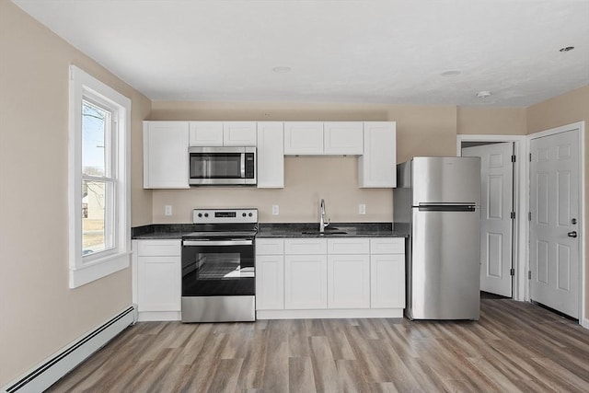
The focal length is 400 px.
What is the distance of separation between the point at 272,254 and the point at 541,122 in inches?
138

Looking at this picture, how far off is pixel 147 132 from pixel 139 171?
0.43 meters

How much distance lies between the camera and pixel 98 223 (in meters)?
3.52

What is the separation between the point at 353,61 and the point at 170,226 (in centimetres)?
279

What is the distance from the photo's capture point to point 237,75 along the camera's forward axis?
3.62 metres

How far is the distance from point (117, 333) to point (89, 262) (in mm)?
857

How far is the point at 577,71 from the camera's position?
3512 millimetres

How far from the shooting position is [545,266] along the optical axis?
4582 mm

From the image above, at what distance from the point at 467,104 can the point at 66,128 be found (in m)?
4.21

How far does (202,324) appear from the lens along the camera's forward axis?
157 inches

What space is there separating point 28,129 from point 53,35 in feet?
2.38

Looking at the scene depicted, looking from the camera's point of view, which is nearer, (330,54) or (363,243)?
(330,54)

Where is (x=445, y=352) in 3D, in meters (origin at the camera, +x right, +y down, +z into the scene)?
(1.25, 1.29, 3.27)

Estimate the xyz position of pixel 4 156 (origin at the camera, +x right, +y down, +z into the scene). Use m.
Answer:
(-1.65, -0.23, 2.25)

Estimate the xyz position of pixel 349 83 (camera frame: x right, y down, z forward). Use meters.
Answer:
(0.54, -1.11, 3.88)

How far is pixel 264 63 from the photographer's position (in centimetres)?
332

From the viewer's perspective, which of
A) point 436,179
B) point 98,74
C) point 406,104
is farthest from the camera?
point 406,104

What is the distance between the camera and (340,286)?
4.14 metres

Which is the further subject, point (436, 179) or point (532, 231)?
point (532, 231)

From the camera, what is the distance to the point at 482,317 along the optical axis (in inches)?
167

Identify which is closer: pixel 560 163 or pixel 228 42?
pixel 228 42

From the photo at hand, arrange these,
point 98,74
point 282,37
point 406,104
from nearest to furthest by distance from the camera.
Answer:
1. point 282,37
2. point 98,74
3. point 406,104

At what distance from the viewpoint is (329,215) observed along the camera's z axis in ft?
15.4
